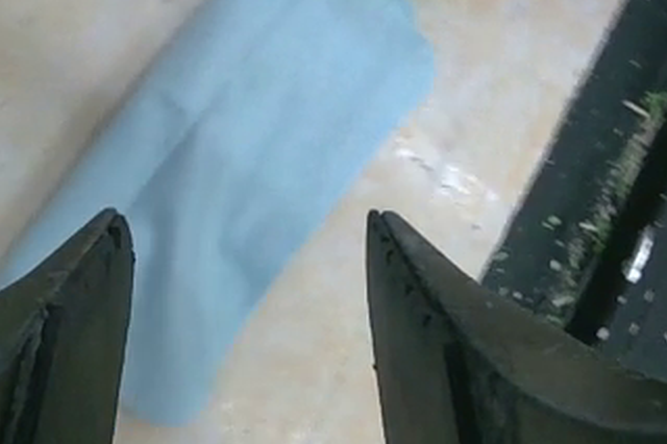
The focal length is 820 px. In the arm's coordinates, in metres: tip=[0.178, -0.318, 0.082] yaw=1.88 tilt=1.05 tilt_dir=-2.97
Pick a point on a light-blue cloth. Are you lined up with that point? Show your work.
Light-blue cloth: at (282, 86)
Spot straight below the gripper: (192, 241)
Error right in the picture ≈ 0.025 m
Error up in the picture ≈ 0.043 m
Picture right, in the arm's axes = (cos(yaw), sin(yaw)) = (cos(1.88), sin(1.88)) = (-0.304, 0.953)
Picture up, in the arm's axes = (-sin(yaw), cos(yaw)) = (-0.953, -0.304)
Move = error right × picture right + error up × picture up = 0.025 × (-0.304, 0.953) + 0.043 × (-0.953, -0.304) = (-0.049, 0.011) m
Target = tip + move = (0.178, -0.318) + (-0.049, 0.011) = (0.129, -0.307) m
Distance to move = √((-0.049)² + 0.011²) = 0.050 m
Lined up (within 0.02 m)? 0.050 ≥ 0.02, so no
